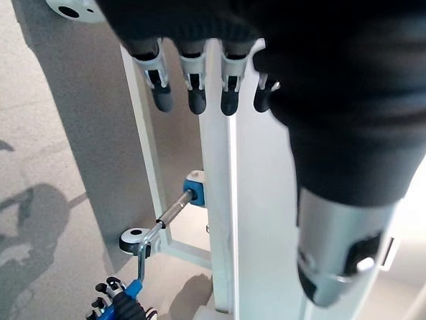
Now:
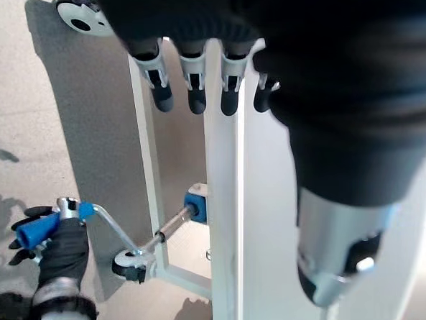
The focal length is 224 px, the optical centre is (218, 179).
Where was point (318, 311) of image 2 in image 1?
hidden
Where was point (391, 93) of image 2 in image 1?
on the gripper
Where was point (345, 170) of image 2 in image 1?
on the gripper
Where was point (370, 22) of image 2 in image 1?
on the gripper
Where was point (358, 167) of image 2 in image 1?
on the gripper
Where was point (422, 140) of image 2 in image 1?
on the gripper
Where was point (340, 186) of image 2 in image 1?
on the gripper
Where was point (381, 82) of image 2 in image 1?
on the gripper
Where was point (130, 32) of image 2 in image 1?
on the gripper
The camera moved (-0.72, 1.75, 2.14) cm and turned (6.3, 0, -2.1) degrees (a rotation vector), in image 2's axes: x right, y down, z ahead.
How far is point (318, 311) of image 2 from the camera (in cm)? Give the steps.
In image 1: hidden, so can't triangulate
Depth ≈ 19.1 cm
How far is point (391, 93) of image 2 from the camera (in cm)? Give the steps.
In image 1: it moves with the camera, so can't triangulate
Depth ≈ 4.4 cm
